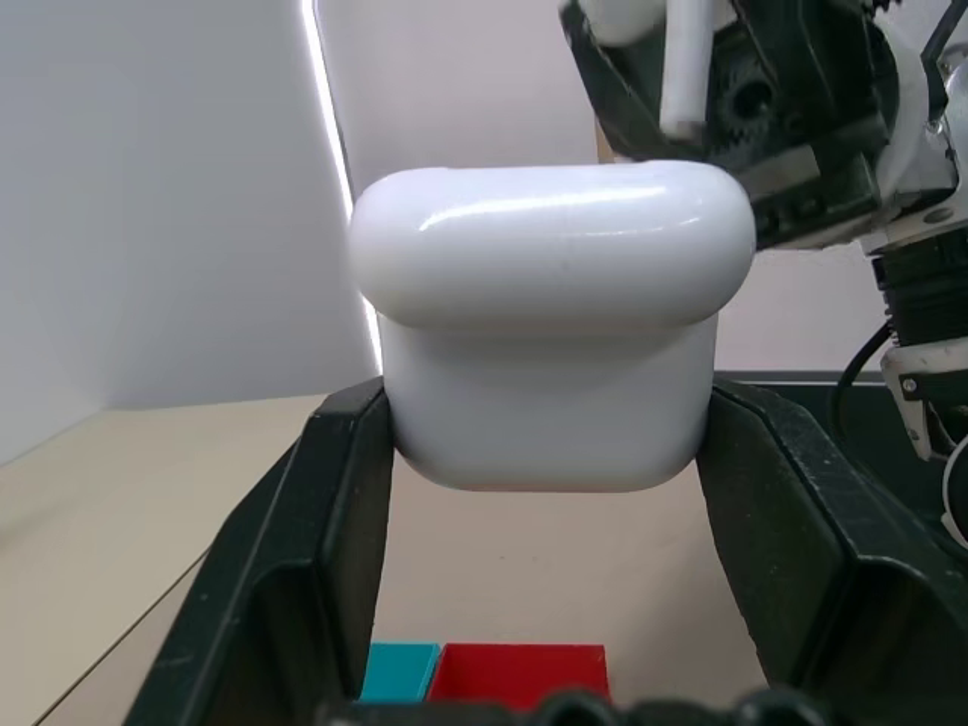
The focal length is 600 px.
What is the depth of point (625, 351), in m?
0.081
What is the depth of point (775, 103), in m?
0.127
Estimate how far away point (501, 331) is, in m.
0.077
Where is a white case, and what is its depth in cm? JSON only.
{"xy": [551, 325], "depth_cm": 7.5}
